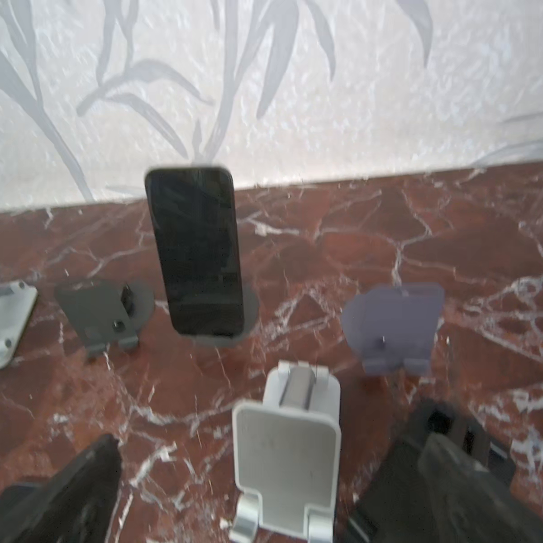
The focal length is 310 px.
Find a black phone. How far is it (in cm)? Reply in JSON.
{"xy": [189, 195], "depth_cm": 24.0}
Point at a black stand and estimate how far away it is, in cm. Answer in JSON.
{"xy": [108, 311], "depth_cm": 31.8}
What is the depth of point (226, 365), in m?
0.307
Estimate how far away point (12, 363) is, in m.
0.340
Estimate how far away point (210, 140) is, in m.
0.496
